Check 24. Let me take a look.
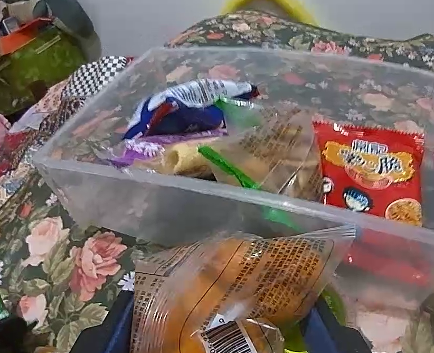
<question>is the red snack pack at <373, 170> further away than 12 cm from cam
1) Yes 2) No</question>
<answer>1) Yes</answer>
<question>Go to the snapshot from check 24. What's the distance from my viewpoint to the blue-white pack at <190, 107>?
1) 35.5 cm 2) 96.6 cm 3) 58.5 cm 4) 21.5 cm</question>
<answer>4) 21.5 cm</answer>
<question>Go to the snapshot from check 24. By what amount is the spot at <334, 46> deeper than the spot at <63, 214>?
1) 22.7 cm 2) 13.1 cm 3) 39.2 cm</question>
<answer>1) 22.7 cm</answer>
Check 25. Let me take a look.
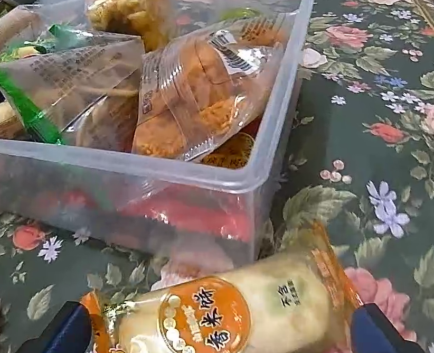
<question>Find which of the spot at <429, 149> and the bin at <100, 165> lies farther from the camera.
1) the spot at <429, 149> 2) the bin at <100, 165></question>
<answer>1) the spot at <429, 149></answer>
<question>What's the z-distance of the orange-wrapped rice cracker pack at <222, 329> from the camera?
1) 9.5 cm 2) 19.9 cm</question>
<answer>1) 9.5 cm</answer>
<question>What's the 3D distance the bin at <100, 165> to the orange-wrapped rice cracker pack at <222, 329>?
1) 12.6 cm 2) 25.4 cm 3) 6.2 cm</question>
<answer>3) 6.2 cm</answer>
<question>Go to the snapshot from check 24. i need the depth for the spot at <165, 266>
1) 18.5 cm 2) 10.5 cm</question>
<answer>2) 10.5 cm</answer>
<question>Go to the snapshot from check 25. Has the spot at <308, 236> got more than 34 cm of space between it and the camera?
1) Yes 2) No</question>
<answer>2) No</answer>
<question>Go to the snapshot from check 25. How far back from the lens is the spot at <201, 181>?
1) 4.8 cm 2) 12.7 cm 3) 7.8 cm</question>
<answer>3) 7.8 cm</answer>
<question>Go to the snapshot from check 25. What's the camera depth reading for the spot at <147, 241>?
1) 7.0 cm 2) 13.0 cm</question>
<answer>2) 13.0 cm</answer>
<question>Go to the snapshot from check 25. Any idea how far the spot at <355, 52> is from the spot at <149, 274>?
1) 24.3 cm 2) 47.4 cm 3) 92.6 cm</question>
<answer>1) 24.3 cm</answer>
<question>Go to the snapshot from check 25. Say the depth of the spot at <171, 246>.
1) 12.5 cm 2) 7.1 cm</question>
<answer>1) 12.5 cm</answer>
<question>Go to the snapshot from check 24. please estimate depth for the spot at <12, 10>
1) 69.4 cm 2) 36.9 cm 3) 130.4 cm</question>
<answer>3) 130.4 cm</answer>
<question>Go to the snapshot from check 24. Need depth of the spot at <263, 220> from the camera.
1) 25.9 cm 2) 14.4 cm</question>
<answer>2) 14.4 cm</answer>
